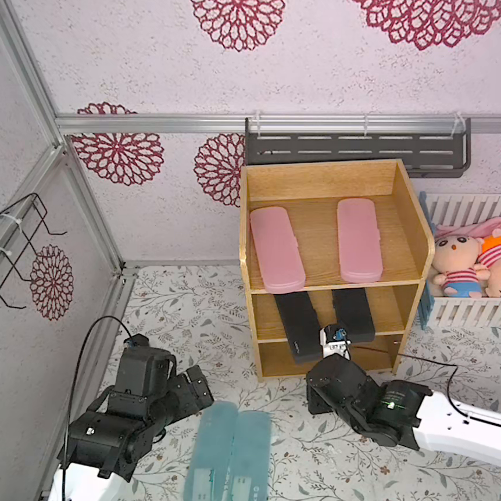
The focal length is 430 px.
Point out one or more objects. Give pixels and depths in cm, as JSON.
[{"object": "orange hat plush doll", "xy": [500, 264], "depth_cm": 106.1}, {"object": "pink striped plush doll", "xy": [457, 250], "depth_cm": 105.1}]
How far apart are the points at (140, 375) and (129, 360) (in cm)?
2.3
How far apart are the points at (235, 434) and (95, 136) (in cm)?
73.7
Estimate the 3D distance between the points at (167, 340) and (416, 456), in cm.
63.5
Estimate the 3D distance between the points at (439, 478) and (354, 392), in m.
0.410
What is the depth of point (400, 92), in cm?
92.2
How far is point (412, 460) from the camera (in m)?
0.887
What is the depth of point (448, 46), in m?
0.850
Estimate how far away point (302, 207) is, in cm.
89.0
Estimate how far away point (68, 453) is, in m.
0.476
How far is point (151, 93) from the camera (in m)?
0.917
